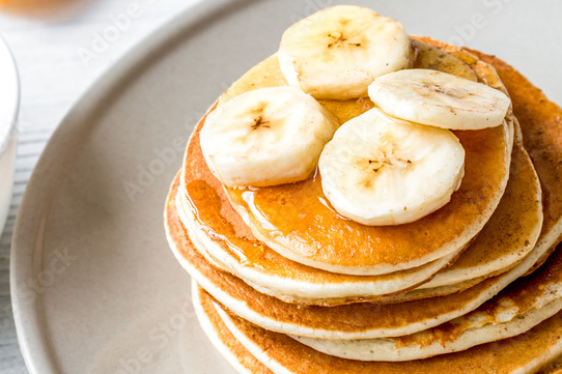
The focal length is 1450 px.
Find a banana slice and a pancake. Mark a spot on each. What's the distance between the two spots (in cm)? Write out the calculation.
Banana slice: at (390, 169), depth ≈ 31.4 cm
Pancake: at (348, 237), depth ≈ 31.2 cm
Gap in the image plane ≈ 1.7 cm
Depth gap = 31.4 - 31.2 = 0.2 cm
Straight-line distance = √(gap in the image plane² + depth gap²) = √(1.7² + 0.2²) = 1.7 cm
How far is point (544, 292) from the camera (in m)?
0.33
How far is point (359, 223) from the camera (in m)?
0.31
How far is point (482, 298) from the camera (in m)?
0.32
